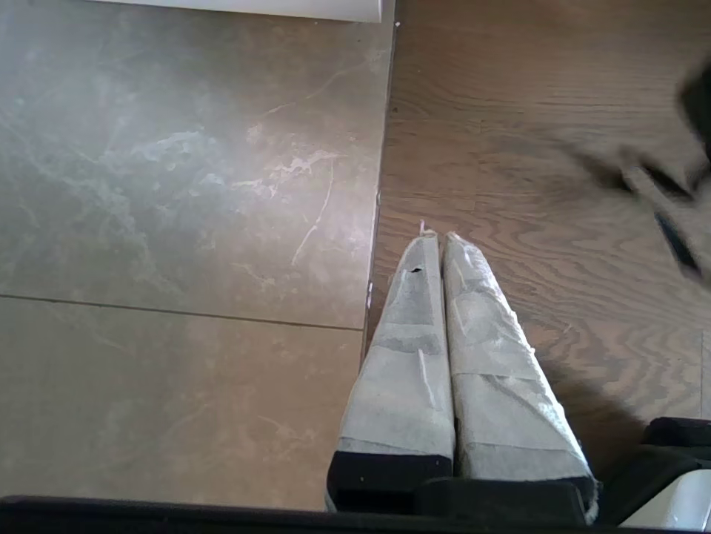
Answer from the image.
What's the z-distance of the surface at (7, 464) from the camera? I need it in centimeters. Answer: approx. 65.0cm
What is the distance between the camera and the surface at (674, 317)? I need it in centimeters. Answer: approx. 61.4cm
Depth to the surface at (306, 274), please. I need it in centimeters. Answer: approx. 65.2cm
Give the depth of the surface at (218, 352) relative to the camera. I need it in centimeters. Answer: approx. 64.1cm
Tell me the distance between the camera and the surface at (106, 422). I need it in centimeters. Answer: approx. 64.2cm
